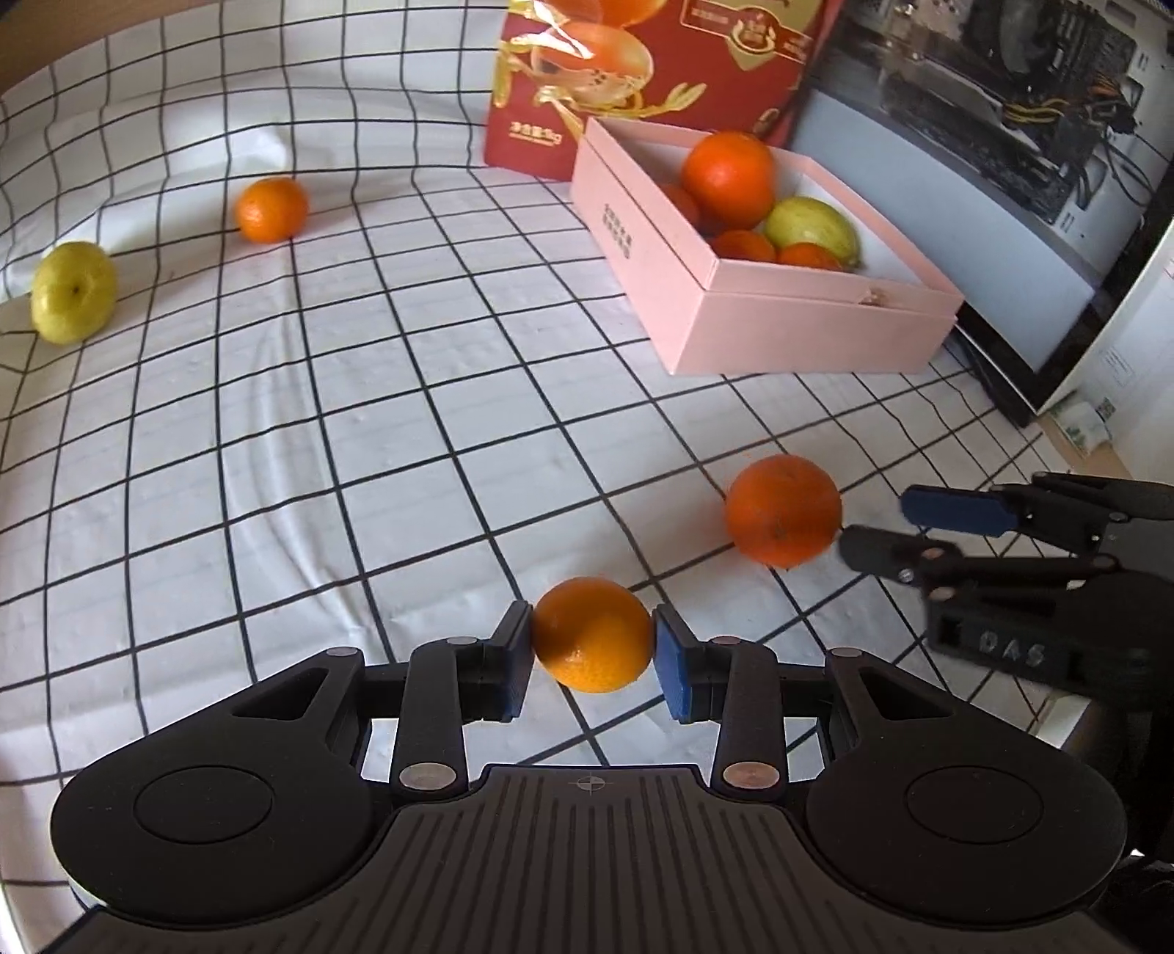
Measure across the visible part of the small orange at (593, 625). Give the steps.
True size ~ 3.0 cm
Edges: (593, 577), (593, 693)
Size in pixels = 693 - 577 = 116 px
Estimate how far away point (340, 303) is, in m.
0.25
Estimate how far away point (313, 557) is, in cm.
17.3
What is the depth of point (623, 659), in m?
0.13
